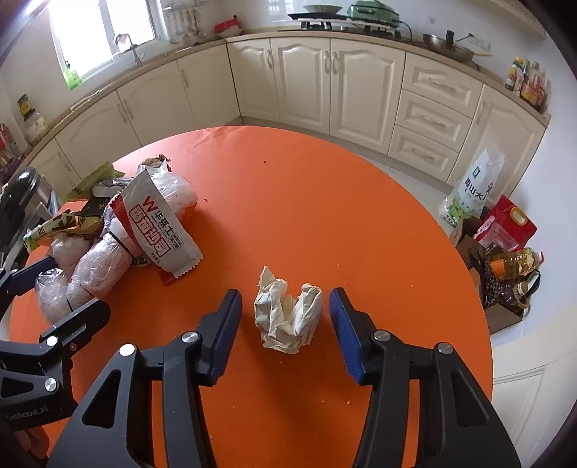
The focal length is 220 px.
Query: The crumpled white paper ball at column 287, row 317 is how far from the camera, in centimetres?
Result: ~10.9 centimetres
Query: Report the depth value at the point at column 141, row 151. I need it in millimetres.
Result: ~277 millimetres
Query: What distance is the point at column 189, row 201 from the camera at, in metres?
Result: ~0.168 metres
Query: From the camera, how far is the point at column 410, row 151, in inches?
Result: ~43.8 inches
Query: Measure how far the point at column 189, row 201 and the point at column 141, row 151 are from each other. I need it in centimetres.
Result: ~21.0 centimetres
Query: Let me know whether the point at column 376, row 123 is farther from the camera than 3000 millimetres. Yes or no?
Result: no
